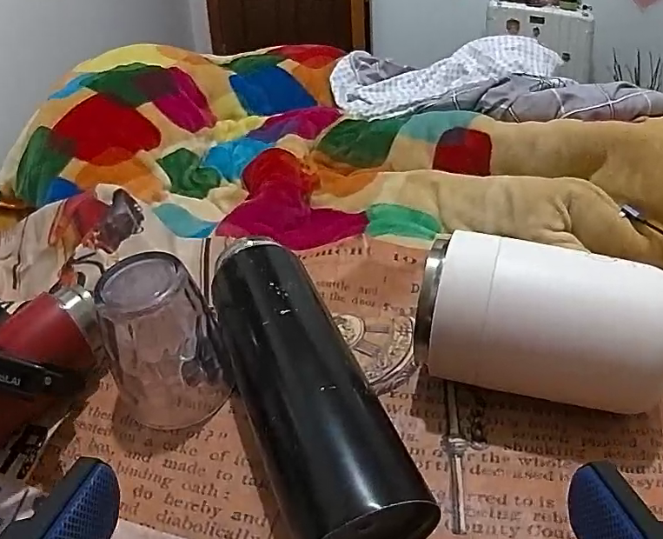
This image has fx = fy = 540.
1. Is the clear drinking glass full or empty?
The clear glass looks empty.
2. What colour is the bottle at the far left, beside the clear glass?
Red
3. How much larger is the depth of the surface at <429, 328> than that of the black flask near <321, 402>, in mm?
41
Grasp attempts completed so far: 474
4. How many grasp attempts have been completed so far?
474 grasp attempts
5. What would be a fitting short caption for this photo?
Bottles and a glass near a bed
